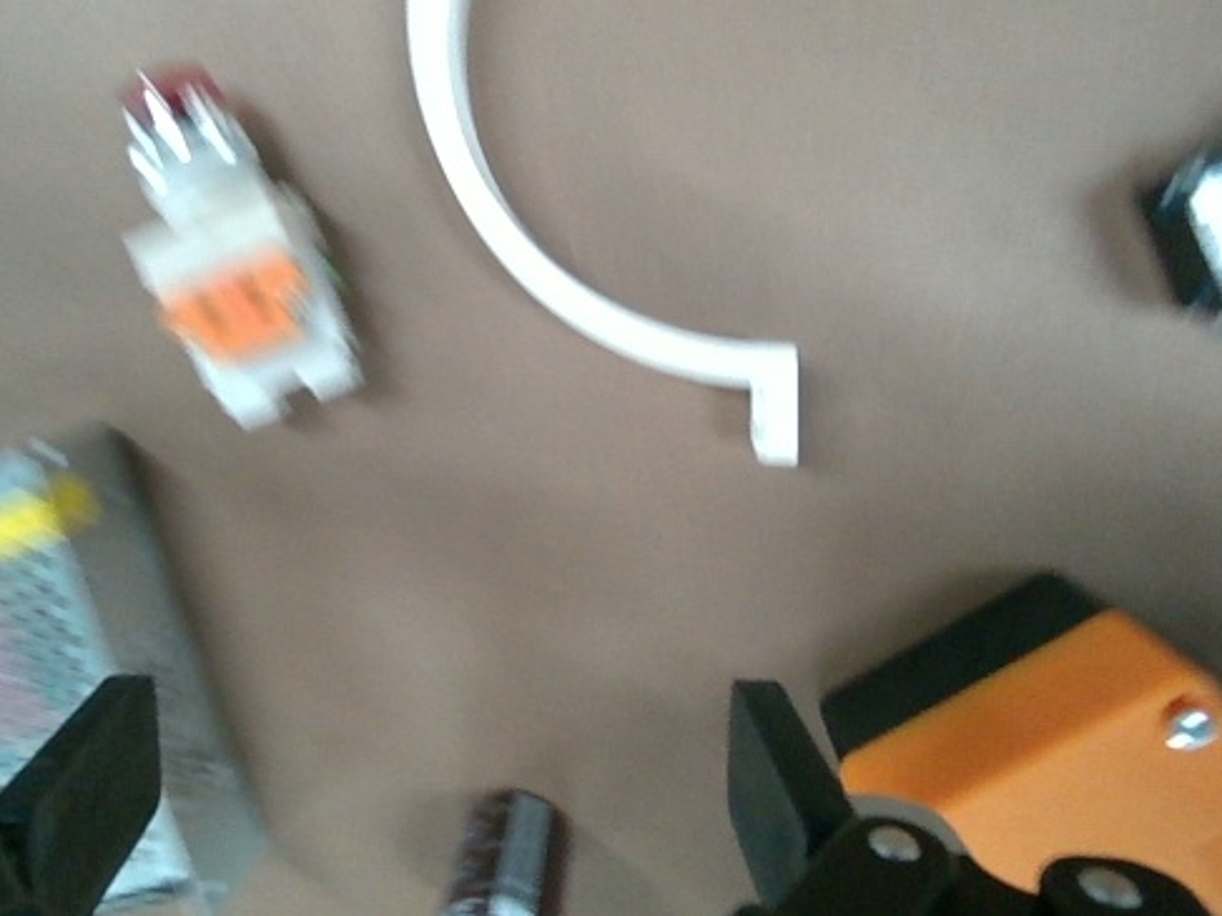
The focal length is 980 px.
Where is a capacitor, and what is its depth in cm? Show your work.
Location: (510, 882)
Endpoints: (454, 871), (564, 881)
Apparent span = √((564 − 454)² + (881 − 871)²) = 110 px
True span ≈ 2.8 cm
Distance = focal length × true span / apparent span = 980 × 2.8 / 110 = 24.9 cm
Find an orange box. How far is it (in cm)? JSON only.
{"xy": [1065, 761], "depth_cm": 19.1}
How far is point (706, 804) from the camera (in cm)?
25.9
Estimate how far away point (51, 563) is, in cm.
23.1
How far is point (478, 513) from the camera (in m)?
0.257
